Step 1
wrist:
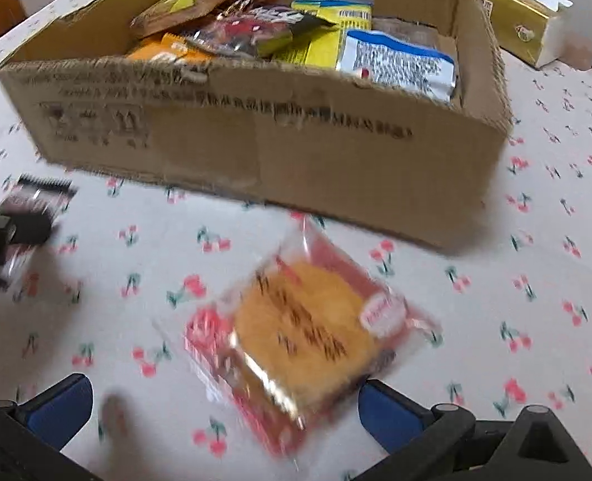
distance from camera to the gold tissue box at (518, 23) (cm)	31.2
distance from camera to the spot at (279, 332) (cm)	14.6
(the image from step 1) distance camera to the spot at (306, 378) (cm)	13.7
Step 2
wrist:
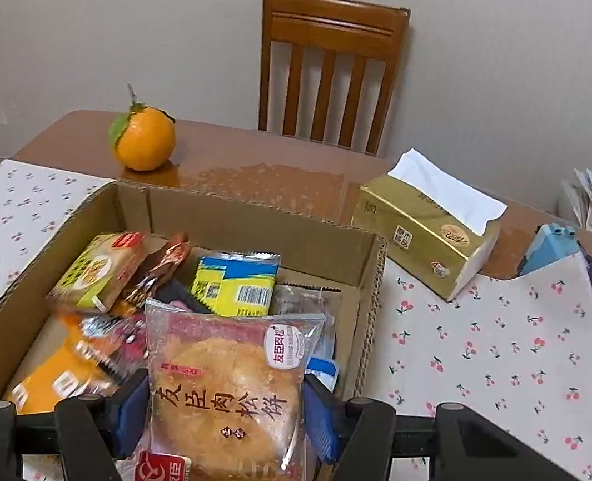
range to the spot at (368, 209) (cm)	41.2
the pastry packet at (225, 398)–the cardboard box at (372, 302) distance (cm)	17.1
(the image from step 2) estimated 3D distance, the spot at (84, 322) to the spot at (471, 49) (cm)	110.0
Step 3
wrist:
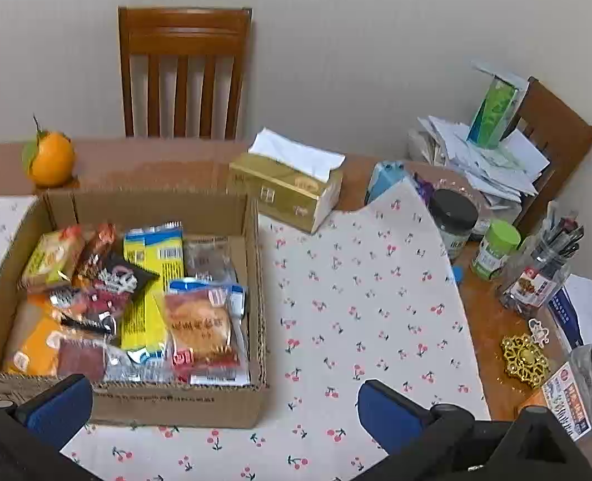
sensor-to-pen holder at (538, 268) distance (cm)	46.0
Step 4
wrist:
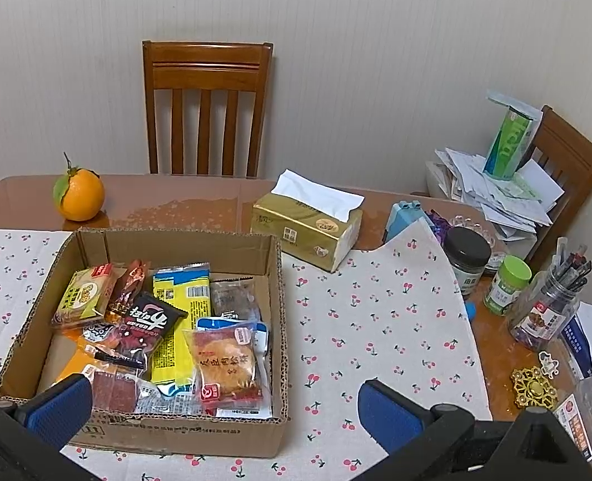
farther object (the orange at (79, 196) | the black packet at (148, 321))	orange
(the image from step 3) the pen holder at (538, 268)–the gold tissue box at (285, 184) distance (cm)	34.1
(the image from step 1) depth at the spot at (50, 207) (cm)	20.5
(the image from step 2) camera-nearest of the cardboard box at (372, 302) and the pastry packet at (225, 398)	pastry packet
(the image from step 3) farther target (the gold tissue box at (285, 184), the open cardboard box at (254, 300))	gold tissue box
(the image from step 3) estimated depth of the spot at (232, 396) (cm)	28.1
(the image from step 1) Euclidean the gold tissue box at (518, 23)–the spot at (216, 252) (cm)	35.5
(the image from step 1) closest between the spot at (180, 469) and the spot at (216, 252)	spot at (180, 469)
